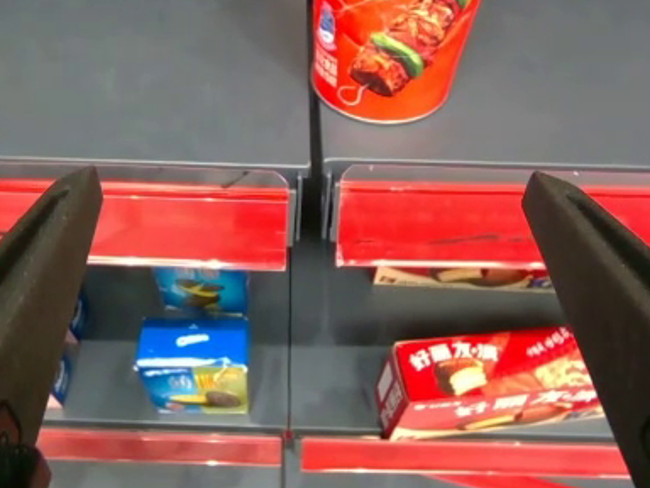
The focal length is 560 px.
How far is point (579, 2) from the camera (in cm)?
29.5
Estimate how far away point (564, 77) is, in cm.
26.1
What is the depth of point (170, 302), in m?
0.507
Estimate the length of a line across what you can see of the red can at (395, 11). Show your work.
Actual size: about 6.2 cm
Endpoints: (313, 11), (474, 11)
Apparent size = 474 - 313 = 161 px
